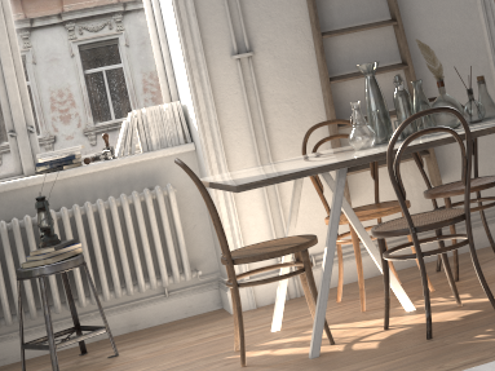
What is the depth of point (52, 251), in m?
5.72
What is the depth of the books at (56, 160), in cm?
630.4
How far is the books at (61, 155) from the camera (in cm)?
629.3
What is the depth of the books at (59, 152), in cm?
631.9
